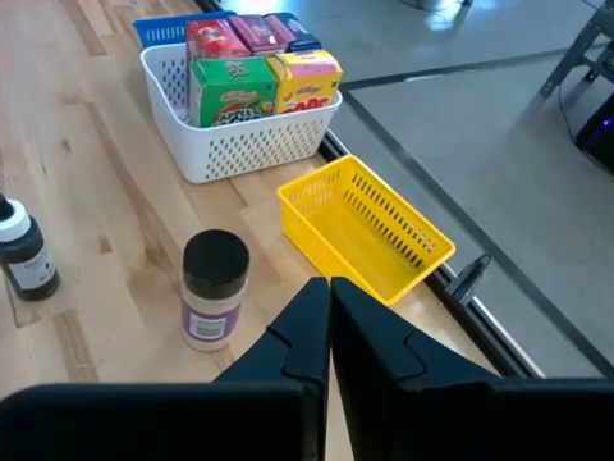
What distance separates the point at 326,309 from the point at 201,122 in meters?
0.344

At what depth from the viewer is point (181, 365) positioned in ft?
1.100

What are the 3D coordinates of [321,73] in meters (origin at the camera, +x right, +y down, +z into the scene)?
(0.014, -0.157, 0.418)

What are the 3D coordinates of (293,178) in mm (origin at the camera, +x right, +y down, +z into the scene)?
(-16, -61, 493)

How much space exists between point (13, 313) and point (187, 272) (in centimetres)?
17.4

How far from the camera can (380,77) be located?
2363mm

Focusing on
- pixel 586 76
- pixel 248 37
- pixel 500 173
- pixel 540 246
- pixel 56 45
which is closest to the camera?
pixel 248 37

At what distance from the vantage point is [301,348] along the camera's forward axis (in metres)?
0.068

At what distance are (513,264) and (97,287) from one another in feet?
5.469

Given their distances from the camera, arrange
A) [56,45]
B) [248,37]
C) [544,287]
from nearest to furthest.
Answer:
[248,37] < [56,45] < [544,287]

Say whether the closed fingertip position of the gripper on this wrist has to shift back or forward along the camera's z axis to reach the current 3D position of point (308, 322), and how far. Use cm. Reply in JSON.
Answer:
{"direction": "back", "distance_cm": 3.0}

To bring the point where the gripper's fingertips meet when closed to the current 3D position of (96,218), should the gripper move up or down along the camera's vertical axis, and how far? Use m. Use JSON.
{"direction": "up", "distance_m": 0.030}

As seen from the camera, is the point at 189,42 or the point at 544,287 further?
the point at 544,287

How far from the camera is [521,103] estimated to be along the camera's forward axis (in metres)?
2.531

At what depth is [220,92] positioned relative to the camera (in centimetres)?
37.7

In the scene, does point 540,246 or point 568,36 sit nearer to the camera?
point 540,246

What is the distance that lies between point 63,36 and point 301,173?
391 mm

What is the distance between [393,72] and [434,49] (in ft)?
1.721

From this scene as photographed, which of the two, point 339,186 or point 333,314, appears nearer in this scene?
point 333,314

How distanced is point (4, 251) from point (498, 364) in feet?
1.377

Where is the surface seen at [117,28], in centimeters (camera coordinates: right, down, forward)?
(-28.0, -29.6, 60.4)

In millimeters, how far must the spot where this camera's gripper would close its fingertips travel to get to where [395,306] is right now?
320

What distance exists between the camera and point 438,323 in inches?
16.26

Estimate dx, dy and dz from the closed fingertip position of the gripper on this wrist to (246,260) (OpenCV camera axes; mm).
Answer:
(-49, 2, 172)

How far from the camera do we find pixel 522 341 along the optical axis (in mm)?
1458

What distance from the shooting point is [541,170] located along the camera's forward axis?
2.138 meters

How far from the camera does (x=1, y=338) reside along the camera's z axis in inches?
12.41
